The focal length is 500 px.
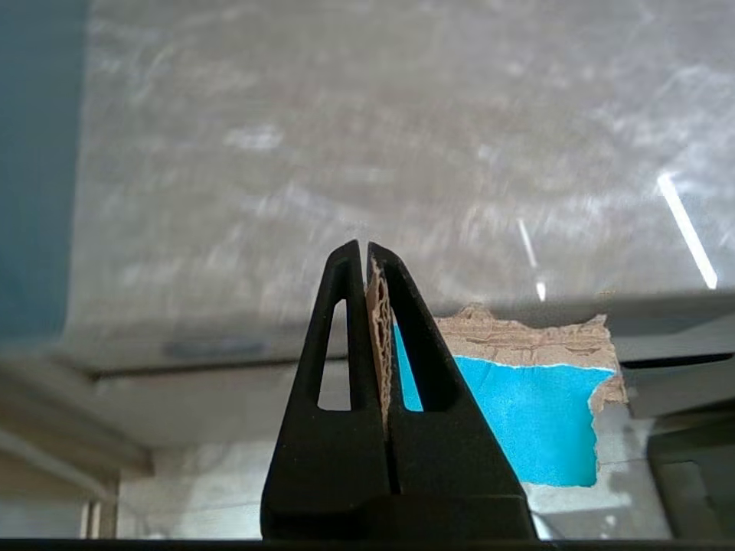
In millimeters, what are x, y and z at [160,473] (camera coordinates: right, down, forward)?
(-444, 424, 1020)

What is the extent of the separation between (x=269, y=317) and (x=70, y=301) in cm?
11.7

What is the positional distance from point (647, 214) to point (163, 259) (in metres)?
0.349

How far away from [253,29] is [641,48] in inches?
13.84

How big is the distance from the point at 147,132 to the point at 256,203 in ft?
0.316

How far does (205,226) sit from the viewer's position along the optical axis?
0.315 metres

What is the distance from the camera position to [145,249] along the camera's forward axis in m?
0.300

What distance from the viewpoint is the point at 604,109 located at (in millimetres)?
436

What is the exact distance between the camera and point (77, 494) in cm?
78.9

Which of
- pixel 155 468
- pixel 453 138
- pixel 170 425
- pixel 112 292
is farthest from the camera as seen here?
pixel 155 468

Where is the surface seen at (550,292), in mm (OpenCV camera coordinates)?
(120, 12, 346)

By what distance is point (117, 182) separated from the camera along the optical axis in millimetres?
317

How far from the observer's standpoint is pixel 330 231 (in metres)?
0.331

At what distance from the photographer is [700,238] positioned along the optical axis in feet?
1.285

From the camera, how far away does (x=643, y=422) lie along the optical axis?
1.263m

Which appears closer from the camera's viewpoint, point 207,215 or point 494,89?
point 207,215

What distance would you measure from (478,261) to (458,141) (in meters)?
0.104

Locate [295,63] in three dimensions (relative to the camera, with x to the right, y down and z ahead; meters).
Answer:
(-0.059, -0.169, 0.396)

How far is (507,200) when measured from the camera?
0.373m

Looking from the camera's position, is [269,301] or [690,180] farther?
[690,180]

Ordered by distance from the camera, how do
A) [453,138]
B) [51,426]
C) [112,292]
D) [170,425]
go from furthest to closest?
[170,425] > [51,426] > [453,138] > [112,292]

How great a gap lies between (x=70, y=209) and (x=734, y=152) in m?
0.511
